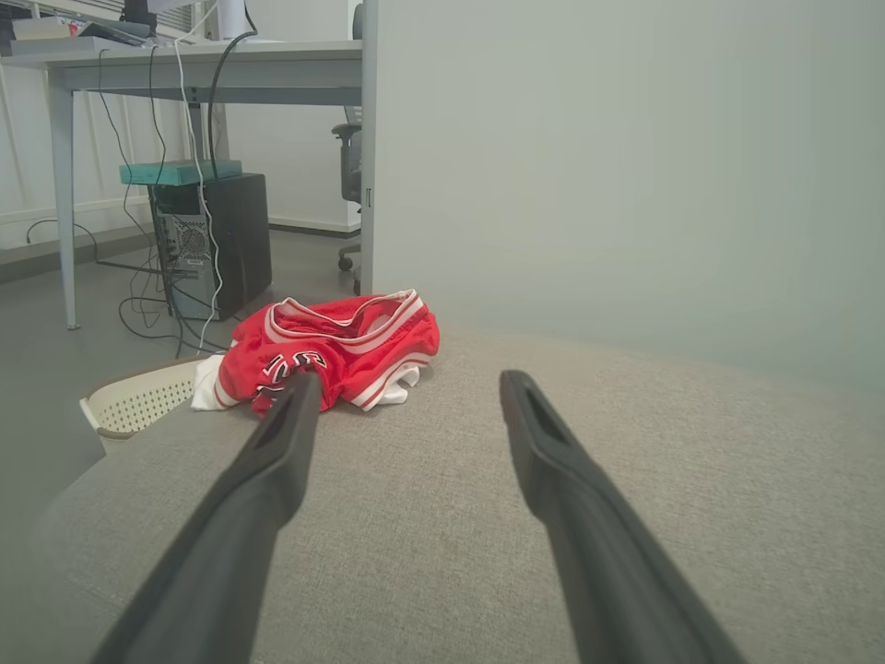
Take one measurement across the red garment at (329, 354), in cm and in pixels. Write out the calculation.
Physical size ≈ 19.2 cm
Opposite edges: (222, 361), (438, 347)
Size in pixels = √((438 - 222)² + (361 - 347)²) = 216 px
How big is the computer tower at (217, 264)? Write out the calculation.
Physical size ≈ 44.2 cm
Opposite edges: (206, 182), (225, 318)
Size in pixels = √((225 - 206)² + (318 - 182)²) = 137 px
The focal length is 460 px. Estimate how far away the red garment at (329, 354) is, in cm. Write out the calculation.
Distance = focal length × physical size / size in pixels = 460 × 19.2 / 216 = 40.9 cm
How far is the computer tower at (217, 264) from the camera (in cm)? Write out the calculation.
Distance = focal length × physical size / size in pixels = 460 × 44.2 / 137 = 148.4 cm
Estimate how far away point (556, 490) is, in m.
0.075
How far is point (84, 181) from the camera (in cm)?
223.6
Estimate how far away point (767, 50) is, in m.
0.628
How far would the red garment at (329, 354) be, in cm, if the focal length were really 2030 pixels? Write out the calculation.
Distance = focal length × physical size / size in pixels = 2030 × 19.2 / 216 = 180.4 cm
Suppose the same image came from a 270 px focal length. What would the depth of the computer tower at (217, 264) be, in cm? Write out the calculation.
Distance = focal length × physical size / size in pixels = 270 × 44.2 / 137 = 87.1 cm
